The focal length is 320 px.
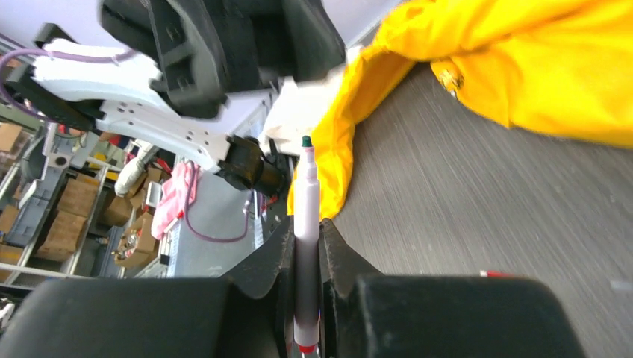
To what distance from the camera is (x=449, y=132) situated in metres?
0.445

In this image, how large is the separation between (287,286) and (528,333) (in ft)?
0.225

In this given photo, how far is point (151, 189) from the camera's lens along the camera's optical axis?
3.190 metres

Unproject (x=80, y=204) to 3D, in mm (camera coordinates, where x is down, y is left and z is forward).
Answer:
(244, 2611, 3591)

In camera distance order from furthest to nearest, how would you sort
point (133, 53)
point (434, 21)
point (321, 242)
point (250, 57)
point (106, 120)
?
point (106, 120), point (434, 21), point (133, 53), point (250, 57), point (321, 242)

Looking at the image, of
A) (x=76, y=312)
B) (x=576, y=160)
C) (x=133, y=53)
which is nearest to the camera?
(x=76, y=312)

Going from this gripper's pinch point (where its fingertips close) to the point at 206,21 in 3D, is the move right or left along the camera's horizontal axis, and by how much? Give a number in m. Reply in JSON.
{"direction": "left", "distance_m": 0.048}

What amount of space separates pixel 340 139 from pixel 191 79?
0.362m

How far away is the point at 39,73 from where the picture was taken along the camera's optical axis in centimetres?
37.6

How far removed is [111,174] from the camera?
4.269 m

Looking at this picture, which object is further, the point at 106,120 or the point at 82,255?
the point at 82,255

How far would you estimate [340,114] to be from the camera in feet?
1.668

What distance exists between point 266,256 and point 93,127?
1.645 feet

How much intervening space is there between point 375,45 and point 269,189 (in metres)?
0.326

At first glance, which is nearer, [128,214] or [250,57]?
[250,57]

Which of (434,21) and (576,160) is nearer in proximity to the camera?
(576,160)

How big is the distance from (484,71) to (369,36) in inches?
12.77

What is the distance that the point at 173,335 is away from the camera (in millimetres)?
31

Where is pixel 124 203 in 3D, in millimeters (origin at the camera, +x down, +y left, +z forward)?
(251, 2249, 3830)

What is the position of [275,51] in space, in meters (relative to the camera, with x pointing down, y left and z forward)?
(-0.090, 0.026, 0.221)

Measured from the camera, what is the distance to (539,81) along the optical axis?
0.332m

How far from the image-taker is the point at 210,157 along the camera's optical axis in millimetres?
547

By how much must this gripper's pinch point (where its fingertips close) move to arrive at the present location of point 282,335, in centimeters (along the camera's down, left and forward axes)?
(2.1, 0.5, -6.7)

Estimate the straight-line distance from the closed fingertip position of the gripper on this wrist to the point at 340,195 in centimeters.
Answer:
37.6

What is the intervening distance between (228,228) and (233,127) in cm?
31.3

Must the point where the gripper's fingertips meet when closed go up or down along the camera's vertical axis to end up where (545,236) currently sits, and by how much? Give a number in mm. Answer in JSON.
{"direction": "down", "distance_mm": 36}

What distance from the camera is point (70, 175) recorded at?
3736mm
